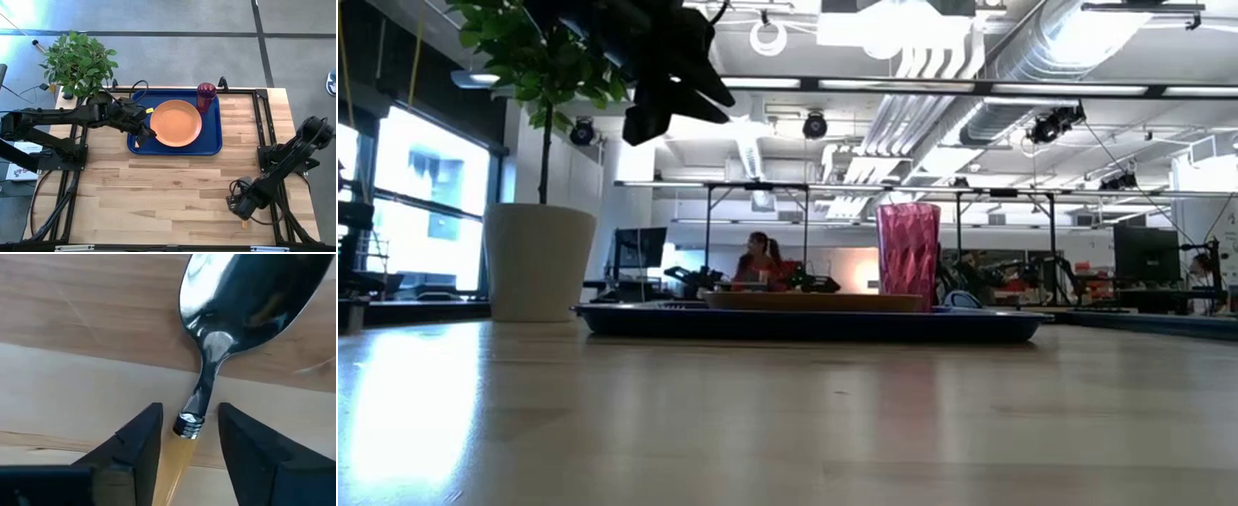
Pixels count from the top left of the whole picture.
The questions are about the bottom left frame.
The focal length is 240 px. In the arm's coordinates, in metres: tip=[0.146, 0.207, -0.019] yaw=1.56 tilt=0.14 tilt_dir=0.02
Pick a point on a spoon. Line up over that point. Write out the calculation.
Spoon: at (247, 297)
Going straight down, the gripper lands at: (192, 413)
Error right in the picture ≈ 0.012 m
Error up in the picture ≈ 0.054 m
Picture right, in the arm's axes = (cos(yaw), sin(yaw)) = (cos(1.56), sin(1.56)) = (0.011, 1.000)
Picture up, in the arm's axes = (-sin(yaw), cos(yaw)) = (-1.000, 0.011)
Move = error right · picture right + error up · picture up = 0.012 · (0.011, 1.000) + 0.054 · (-1.000, 0.011) = (-0.054, 0.013) m
New position = tip + move = (0.146, 0.207) + (-0.054, 0.013) = (0.092, 0.220) m
Distance to move = √((-0.054)² + 0.013²) = 0.056 m
Already lined up (within 0.02 m)? 0.056 ≥ 0.02, so no
